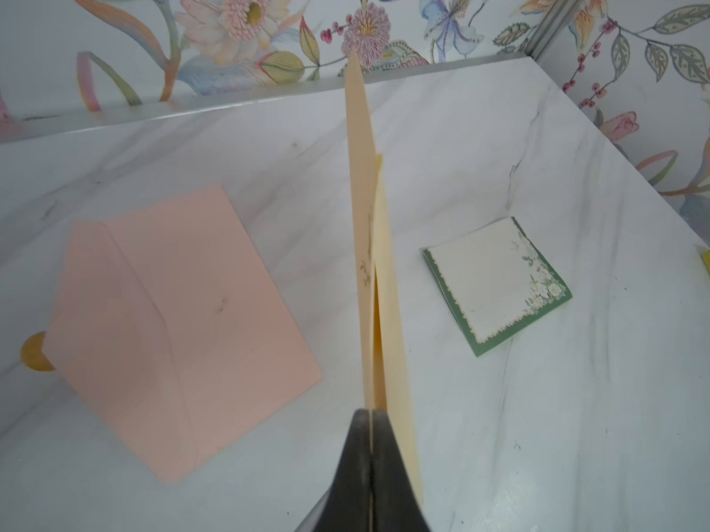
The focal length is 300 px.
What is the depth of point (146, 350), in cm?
24.0
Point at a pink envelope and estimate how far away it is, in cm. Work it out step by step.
Pixel: (172, 322)
Endpoints: (103, 220), (229, 444)
Apparent size = sqrt((229 - 103)^2 + (444 - 220)^2) = 257 px
Actual size ≈ 21.8 cm
Depth = focal length * actual size / apparent size = 300 * 21.8 / 257 = 25.4 cm
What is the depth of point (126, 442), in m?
0.213
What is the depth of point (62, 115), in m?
0.324
